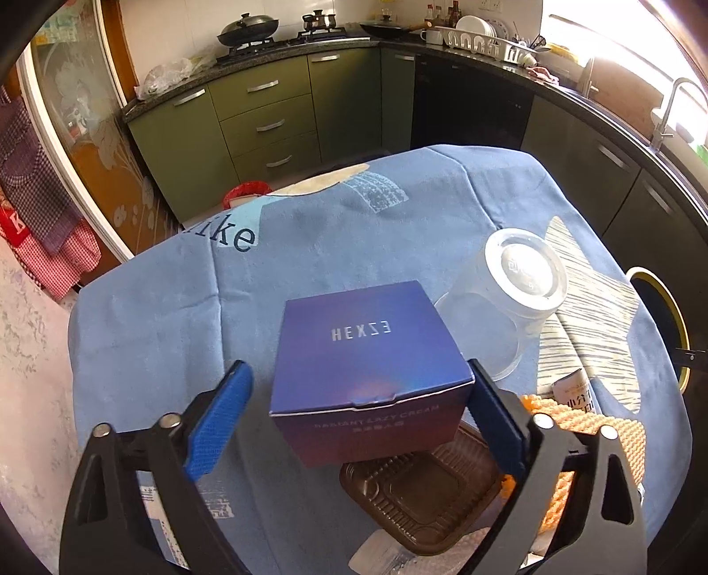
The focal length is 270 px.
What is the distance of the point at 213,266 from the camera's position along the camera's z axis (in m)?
0.213

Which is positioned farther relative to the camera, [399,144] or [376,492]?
[399,144]

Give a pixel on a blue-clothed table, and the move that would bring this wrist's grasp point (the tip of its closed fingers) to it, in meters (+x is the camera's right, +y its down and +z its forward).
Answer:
(146, 309), offset (-0.185, -0.018, 0.064)

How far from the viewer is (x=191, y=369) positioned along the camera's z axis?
0.174 m

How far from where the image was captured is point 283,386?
3.74 inches

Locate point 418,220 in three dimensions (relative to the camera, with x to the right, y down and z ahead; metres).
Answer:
(0.061, -0.065, 0.237)

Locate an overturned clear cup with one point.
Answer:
[509, 300]

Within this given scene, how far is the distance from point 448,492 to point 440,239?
0.197 m

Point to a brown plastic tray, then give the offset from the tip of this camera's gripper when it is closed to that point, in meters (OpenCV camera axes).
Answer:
(420, 495), offset (0.040, 0.083, -0.009)

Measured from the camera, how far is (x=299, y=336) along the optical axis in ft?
0.390

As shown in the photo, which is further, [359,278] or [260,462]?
[359,278]

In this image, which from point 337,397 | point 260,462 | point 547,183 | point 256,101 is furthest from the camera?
point 256,101

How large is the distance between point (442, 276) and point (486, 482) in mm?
155

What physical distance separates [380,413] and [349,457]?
0.039m

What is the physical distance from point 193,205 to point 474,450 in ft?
4.965

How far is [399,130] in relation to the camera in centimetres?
126.3

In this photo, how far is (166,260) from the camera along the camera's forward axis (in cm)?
21.4

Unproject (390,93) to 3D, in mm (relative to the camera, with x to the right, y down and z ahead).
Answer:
(204, -1039, 1140)

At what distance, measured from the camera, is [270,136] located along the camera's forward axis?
3.758 ft

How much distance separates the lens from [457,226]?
0.774 feet
